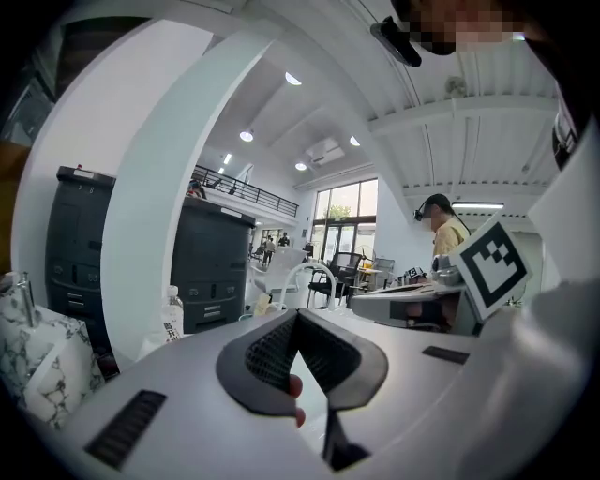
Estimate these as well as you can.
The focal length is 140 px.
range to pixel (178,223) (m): 0.55
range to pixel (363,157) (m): 4.85
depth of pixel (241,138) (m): 4.78
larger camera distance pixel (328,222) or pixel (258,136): pixel (328,222)
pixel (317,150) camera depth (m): 5.14
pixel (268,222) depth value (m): 6.88
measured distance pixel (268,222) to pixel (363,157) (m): 5.11
